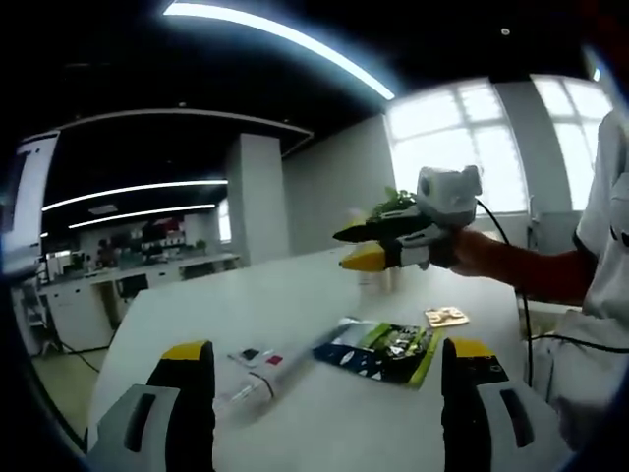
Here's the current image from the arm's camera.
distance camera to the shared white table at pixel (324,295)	48.7 cm
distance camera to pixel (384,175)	264.1 cm
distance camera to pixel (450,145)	200.2 cm
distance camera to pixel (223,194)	477.9 cm
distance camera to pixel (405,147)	242.0 cm
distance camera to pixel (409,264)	22.2 cm
